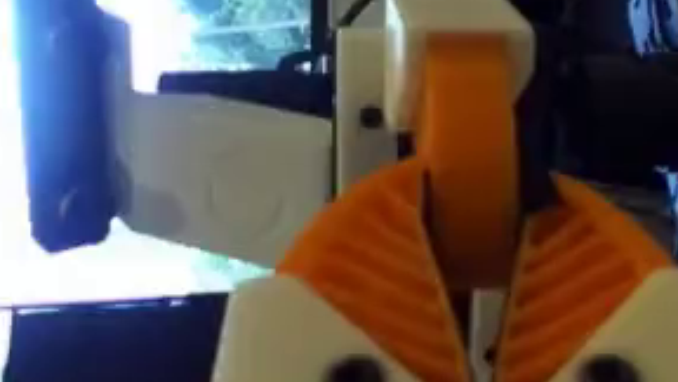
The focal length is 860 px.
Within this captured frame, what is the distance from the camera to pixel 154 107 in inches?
12.77

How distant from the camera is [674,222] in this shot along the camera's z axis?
470 mm

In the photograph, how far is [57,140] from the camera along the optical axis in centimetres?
32.7

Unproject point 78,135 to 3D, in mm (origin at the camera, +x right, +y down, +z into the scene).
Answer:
(-92, -20, 328)

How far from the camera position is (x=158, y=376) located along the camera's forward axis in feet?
6.10

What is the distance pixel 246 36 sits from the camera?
2.71 metres

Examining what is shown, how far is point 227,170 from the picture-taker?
319 millimetres

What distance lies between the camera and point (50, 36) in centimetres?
31.5

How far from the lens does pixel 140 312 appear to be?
1.94 metres

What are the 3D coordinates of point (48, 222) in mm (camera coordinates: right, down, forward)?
(-106, 11, 340)

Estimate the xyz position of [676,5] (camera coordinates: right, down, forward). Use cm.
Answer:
(18.7, -10.3, 45.4)

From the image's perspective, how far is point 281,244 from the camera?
0.32 m
